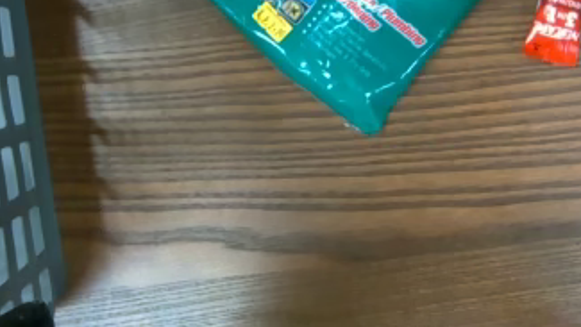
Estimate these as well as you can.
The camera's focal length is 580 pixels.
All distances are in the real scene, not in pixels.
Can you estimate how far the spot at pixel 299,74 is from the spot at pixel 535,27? 5.7 inches
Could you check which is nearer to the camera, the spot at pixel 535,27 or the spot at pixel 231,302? the spot at pixel 535,27
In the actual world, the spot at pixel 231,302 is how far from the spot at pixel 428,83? 7.4 inches
